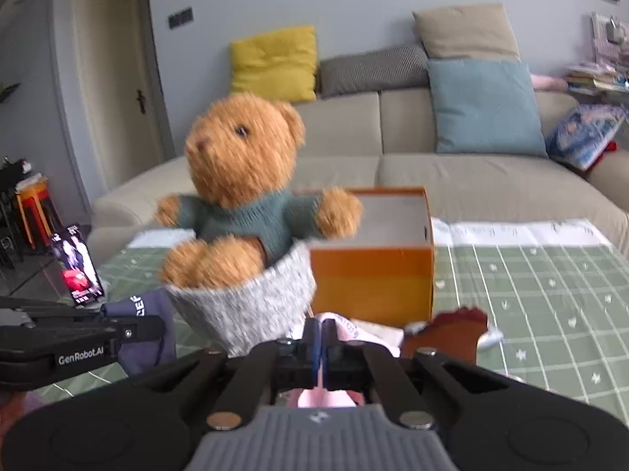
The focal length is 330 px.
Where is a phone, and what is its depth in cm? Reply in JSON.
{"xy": [75, 265], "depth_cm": 48.7}
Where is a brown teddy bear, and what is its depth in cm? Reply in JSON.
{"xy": [243, 174], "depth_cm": 26.7}
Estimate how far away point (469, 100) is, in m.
1.032
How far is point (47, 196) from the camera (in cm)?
206.2
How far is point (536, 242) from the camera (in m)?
0.523
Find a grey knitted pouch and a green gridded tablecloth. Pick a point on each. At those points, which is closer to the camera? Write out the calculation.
Grey knitted pouch: pixel (247, 309), depth ≈ 25.1 cm
Green gridded tablecloth: pixel (545, 303), depth ≈ 38.2 cm
Depths: 25.1 < 38.2
Closer: grey knitted pouch
